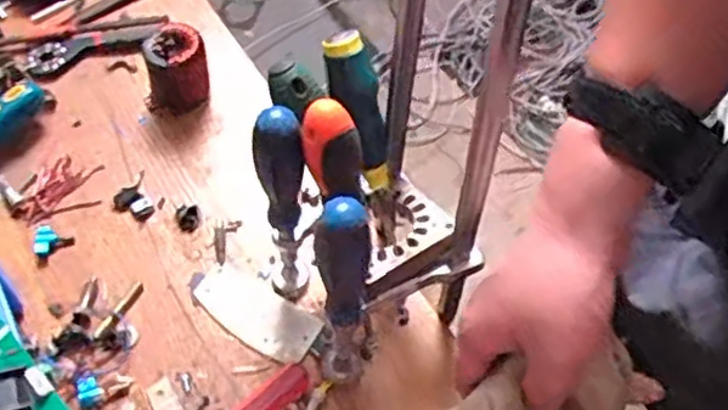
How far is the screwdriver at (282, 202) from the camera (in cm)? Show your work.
Opposite edges: (272, 105), (298, 299)
Physical span across the view ≈ 13.2 cm
Span in pixels = √((298 − 272)² + (299 − 105)²) = 196 px
Focal length ≈ 750 px
Distance from the camera = focal length × physical span ÷ span in pixels = 750 × 13.2 ÷ 196 = 50.5 cm
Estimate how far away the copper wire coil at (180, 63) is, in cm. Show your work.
Opposite edges: (175, 22), (175, 115)
Physical span across the view ≈ 8.2 cm
Span in pixels = 115 − 22 = 93 px
Distance from the camera = focal length × physical span ÷ span in pixels = 750 × 8.2 ÷ 93 = 66.1 cm
